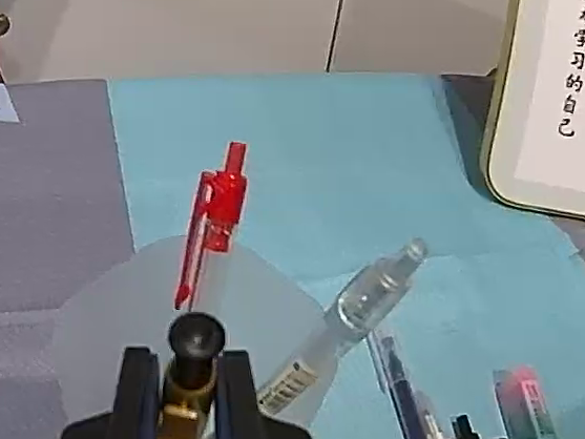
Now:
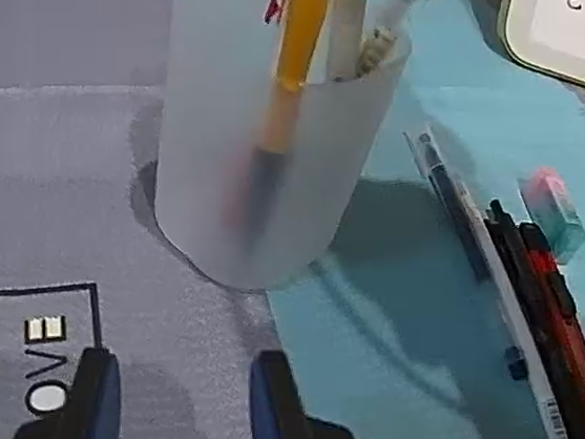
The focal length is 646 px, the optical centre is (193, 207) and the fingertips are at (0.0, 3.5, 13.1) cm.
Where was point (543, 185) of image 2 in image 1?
[518, 390]
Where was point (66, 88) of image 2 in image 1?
out of view
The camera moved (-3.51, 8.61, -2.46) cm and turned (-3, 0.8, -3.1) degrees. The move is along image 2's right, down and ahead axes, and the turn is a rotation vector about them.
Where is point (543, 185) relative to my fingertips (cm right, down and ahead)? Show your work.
In image 1: (518, 390)
Lens distortion: too large to triangulate
Depth ≈ 28.1 cm
Right of the camera ≈ 17.0 cm
Down from the camera ≈ -1.1 cm
Offset = (right, down, depth) − fingertips = (17.0, -1.1, 28.1) − (0.0, 3.5, 13.1) = (17.0, -4.6, 15.0) cm
If I closed now, would that point be between the fingertips? no
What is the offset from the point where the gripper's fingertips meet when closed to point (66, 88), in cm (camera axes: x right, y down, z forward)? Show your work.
In image 1: out of view, so can't triangulate
Depth ≈ 30.9 cm
Right of the camera ≈ -6.2 cm
Down from the camera ≈ -5.9 cm
Offset = (right, down, depth) − fingertips = (-6.2, -5.9, 30.9) − (0.0, 3.5, 13.1) = (-6.2, -9.4, 17.8) cm
If I closed now, would that point be between the fingertips? no
